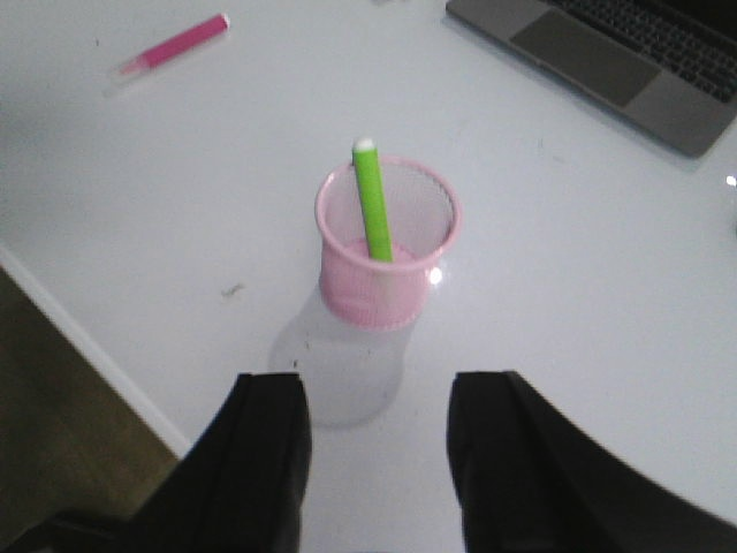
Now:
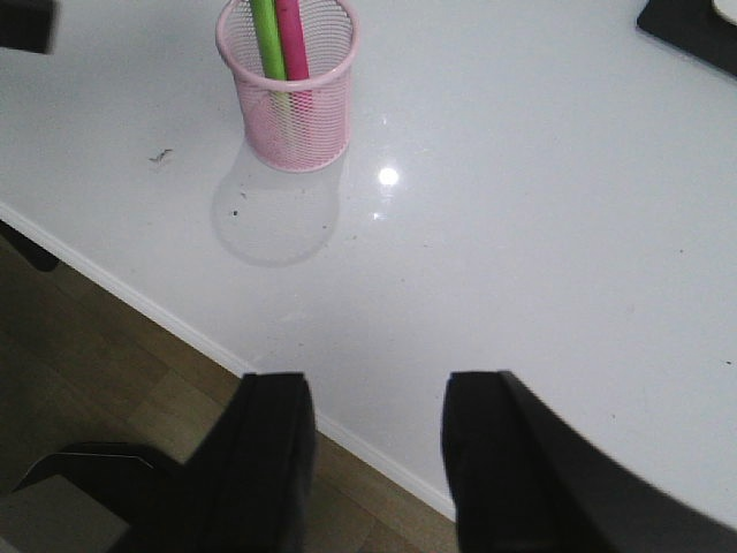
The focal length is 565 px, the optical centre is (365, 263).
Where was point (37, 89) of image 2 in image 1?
[127, 202]
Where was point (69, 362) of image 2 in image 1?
[85, 422]
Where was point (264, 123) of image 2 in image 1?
[343, 286]
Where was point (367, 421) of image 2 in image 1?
out of view
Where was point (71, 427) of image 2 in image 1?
[72, 493]
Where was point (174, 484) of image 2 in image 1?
on the gripper
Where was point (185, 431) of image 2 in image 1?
hidden
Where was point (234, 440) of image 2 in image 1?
on the gripper
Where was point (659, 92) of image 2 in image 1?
out of view
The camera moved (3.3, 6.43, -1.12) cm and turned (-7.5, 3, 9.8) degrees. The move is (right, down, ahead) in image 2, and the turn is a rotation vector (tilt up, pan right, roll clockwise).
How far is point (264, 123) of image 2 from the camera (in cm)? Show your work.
Same point in image 1: (343, 286)
Lens distortion: small
Corrected for the turn = (343, 286) rotated by (7.5, -3, -9.8) degrees = (311, 218)
Parallax in y = 218 - 123 = 95 px
Pixels from centre = 218 - 263 = -45 px
Depth = (focal length * move down - pixels from centre * move ahead) / parallax = (565 * 6.43 - (-45) * (-1.12)) / 95 = (3632.95 - 50.4) / 95 = 3582.55 / 95 = 37.7 cm
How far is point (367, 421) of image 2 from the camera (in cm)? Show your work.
Same point in image 1: out of view, so can't triangulate
Depth ≈ 36.0 cm
